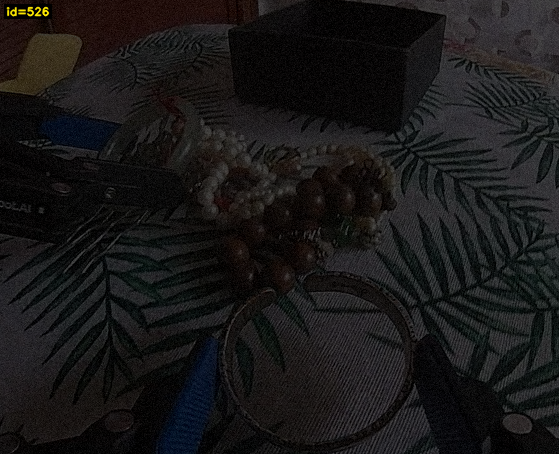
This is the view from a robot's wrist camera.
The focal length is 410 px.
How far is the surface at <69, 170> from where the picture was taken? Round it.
approx. 13cm

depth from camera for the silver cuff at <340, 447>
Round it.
approx. 10cm

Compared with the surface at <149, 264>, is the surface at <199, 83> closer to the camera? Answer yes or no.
no

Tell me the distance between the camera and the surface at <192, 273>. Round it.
approx. 17cm

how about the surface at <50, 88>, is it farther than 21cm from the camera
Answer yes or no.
yes

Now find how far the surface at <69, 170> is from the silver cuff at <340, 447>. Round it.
approx. 13cm

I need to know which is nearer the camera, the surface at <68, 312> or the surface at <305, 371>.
the surface at <305, 371>

